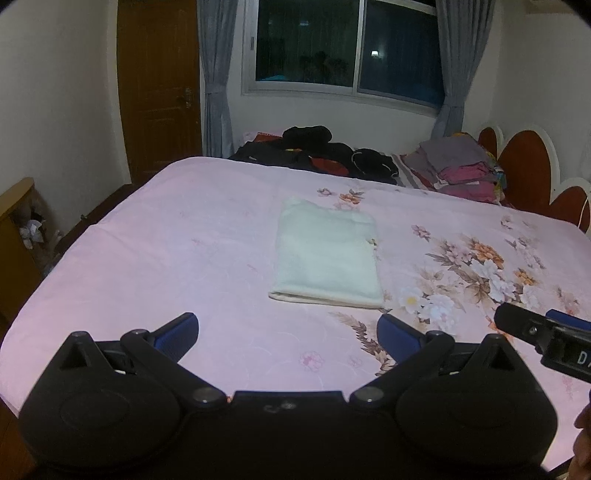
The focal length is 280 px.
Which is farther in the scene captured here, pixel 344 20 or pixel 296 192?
pixel 344 20

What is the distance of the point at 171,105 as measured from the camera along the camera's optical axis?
197.6cm

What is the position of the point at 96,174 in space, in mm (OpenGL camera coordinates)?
(-1781, 693, -2005)

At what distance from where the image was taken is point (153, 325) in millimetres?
345

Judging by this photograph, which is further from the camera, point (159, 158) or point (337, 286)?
point (159, 158)

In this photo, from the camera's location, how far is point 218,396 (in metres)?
0.060

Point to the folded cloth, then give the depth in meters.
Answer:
[327, 255], 0.463 meters

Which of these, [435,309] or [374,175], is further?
[374,175]

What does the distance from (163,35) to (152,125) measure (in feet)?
2.803

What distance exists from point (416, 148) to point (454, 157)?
0.534 metres

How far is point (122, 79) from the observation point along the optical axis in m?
1.816

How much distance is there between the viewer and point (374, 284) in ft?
1.395

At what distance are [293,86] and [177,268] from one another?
6.559 feet

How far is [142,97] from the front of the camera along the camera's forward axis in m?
1.932

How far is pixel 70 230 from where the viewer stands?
1.770 meters

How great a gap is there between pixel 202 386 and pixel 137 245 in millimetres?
491

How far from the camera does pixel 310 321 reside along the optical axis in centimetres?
38.3

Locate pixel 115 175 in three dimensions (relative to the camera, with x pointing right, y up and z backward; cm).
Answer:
(-173.8, 73.8, -226.8)
